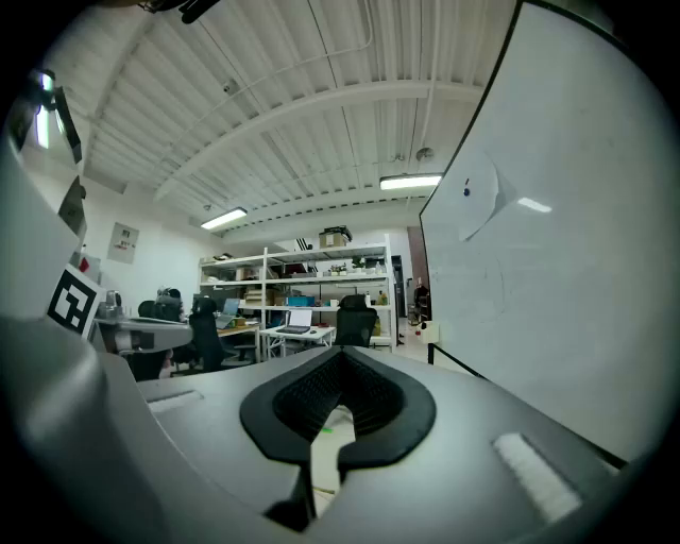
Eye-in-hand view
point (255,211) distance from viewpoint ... 291 cm
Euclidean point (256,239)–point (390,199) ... 296 cm
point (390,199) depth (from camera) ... 271 cm
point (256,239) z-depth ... 337 cm
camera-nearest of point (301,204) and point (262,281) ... point (262,281)
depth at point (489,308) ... 42 cm
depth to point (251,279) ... 278 cm
